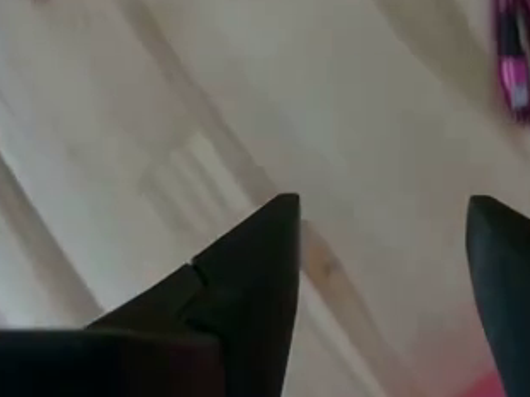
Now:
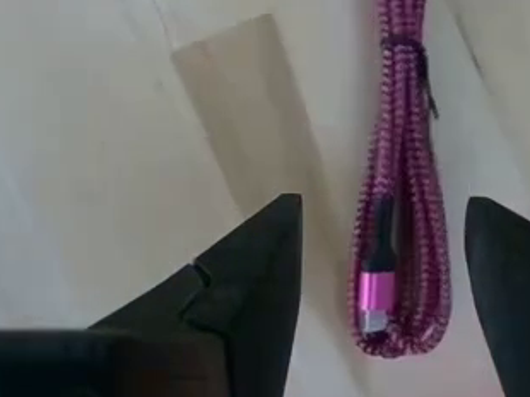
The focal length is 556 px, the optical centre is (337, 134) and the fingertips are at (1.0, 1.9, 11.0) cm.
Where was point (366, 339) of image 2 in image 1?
[517, 113]
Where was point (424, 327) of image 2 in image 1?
out of view
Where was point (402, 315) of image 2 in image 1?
out of view
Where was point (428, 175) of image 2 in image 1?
out of view
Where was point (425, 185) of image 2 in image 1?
out of view
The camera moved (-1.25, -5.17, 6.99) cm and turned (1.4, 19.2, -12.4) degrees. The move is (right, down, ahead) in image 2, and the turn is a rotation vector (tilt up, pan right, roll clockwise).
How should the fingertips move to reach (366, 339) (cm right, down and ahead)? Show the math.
Match in image 1: (517, 113)
Lens distortion: small
With the camera's turn undone = (517, 113) rotated by (-1.4, -19.2, 12.4) degrees = (325, 145)
Shift in y = 145 - 339 = -194 px
Pixels from centre = 145 - 134 = 11 px
Depth = (focal length * move down - pixels from centre * move ahead) / shift = (556 * (-5.17) - 11 * 6.99) / (-194) = (-2874.52 - 76.89) / (-194) = -2951.41 / (-194) = 15.2 cm
Right of the camera = (x - centre x) * depth / focal length = (366 - 337) * 15.2 / 556 = 0.8 cm
Down from the camera = (y - centre y) * depth / focal length = (339 - 134) * 15.2 / 556 = 5.6 cm
Offset = (right, down, depth) - fingertips = (0.8, 5.6, 15.2) - (1.0, 1.9, 11.0) = (-0.2, 3.7, 4.2) cm
Is that point where the fingertips would close? no
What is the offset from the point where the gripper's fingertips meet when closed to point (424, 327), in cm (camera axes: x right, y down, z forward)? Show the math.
Match in image 1: out of view, so can't triangulate
Estimated depth: about 15.3 cm
Right of the camera = (x - centre x) * depth / focal length = (424 - 337) * 15.3 / 556 = 2.4 cm
Down from the camera = (y - centre y) * depth / focal length = (327 - 134) * 15.3 / 556 = 5.3 cm
Offset = (right, down, depth) - fingertips = (2.4, 5.3, 15.3) - (1.0, 1.9, 11.0) = (1.4, 3.4, 4.3) cm
Is that point where the fingertips would close? no
